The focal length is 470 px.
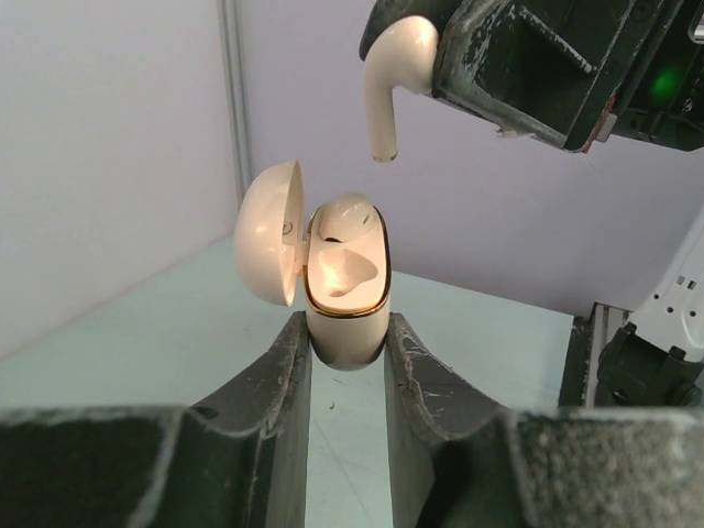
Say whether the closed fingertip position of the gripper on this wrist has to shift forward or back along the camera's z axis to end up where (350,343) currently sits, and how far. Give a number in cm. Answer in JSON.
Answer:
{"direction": "back", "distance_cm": 3.2}

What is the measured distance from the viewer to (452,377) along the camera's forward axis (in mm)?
93

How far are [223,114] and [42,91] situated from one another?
0.353 meters

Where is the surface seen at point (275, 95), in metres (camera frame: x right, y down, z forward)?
(-0.149, -0.329, 0.922)

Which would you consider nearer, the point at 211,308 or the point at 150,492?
the point at 150,492

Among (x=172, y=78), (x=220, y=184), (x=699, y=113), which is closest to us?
(x=699, y=113)

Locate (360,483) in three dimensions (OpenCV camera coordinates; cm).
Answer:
(0.9, 23.0, 49.2)

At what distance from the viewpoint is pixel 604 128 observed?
161mm

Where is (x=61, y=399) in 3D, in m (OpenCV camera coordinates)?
(-0.365, 0.170, 0.593)

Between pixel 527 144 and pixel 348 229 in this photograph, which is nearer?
pixel 348 229

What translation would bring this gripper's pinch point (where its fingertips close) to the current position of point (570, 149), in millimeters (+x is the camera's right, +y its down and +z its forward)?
(70, -55, 0)

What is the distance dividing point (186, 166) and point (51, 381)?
44.1 centimetres

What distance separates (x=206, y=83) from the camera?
0.885 m

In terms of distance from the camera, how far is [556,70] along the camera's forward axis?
13.4cm

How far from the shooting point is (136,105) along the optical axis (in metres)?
0.770

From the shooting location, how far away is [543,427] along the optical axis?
0.110 ft

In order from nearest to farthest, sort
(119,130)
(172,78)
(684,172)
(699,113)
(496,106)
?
(496,106)
(699,113)
(684,172)
(119,130)
(172,78)

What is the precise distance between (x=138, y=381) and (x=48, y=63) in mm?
443

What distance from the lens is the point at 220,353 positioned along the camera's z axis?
67.6 cm

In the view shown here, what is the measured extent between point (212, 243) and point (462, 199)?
51.7cm

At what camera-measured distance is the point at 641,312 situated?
46.6 centimetres

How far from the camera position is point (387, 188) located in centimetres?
89.4

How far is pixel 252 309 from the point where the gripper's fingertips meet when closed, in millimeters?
650

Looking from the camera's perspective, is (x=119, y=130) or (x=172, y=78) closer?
(x=119, y=130)

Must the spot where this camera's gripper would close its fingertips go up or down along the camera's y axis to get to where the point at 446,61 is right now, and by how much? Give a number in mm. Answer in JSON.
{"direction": "up", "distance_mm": 60}

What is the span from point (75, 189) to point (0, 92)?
0.157m

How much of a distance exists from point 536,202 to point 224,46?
0.644 meters
